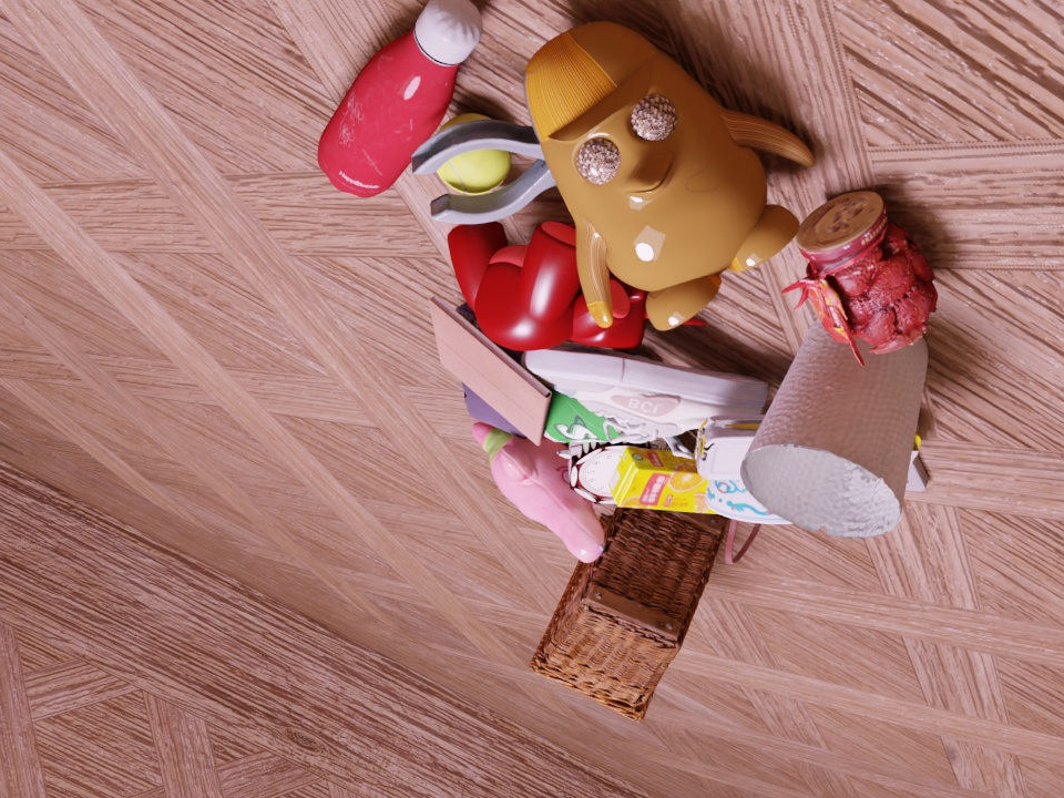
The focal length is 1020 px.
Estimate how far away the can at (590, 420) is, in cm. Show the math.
Opposite edges: (543, 434), (648, 434)
True size ≈ 11.0 cm
Size in pixels = 648 - 543 = 105 px
Distance = focal length · true size / size in pixels = 1020 · 11.0 / 105 = 106.9 cm
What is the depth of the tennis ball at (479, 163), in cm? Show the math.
Opposite edges: (473, 112), (473, 194)
True size ≈ 6.7 cm
Size in pixels = 194 - 112 = 82 px
Distance = focal length · true size / size in pixels = 1020 · 6.7 / 82 = 83.3 cm
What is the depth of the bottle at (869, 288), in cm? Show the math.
Opposite edges: (811, 212), (910, 345)
True size ≈ 12.5 cm
Size in pixels = √((910 - 811)² + (345 - 212)²) = 166 px
Distance = focal length · true size / size in pixels = 1020 · 12.5 / 166 = 76.8 cm
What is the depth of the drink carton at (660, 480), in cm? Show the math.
Opposite edges: (612, 475), (707, 483)
True size ≈ 10.6 cm
Size in pixels = √((707 - 612)² + (483 - 475)²) = 95 px
Distance = focal length · true size / size in pixels = 1020 · 10.6 / 95 = 113.8 cm
